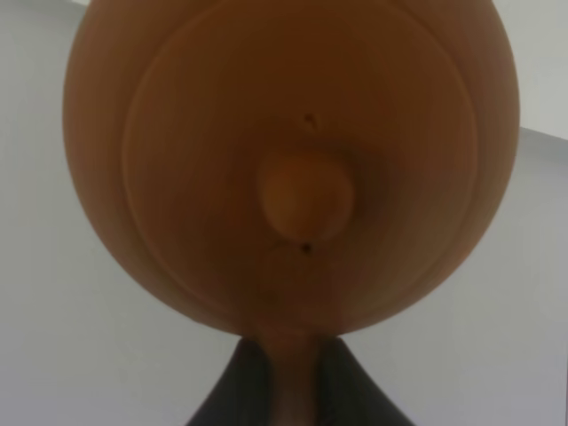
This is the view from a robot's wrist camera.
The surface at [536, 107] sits 0.329 metres from the camera.
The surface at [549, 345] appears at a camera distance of 0.377 metres.
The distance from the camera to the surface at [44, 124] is 0.297 metres.
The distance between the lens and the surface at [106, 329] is 0.323 metres.
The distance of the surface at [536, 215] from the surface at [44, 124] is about 0.310 metres.
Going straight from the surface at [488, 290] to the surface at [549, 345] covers 0.062 metres.
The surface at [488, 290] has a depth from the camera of 0.365 metres.
